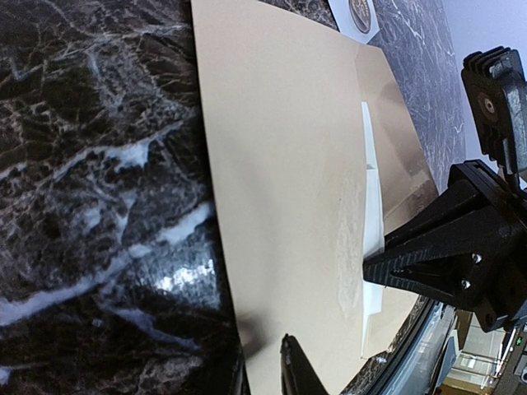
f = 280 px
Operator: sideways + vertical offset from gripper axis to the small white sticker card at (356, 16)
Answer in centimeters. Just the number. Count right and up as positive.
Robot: (+5.8, +13.2)
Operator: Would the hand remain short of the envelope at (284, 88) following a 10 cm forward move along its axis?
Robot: No.
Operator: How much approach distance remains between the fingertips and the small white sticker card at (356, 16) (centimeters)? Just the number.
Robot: 11.3
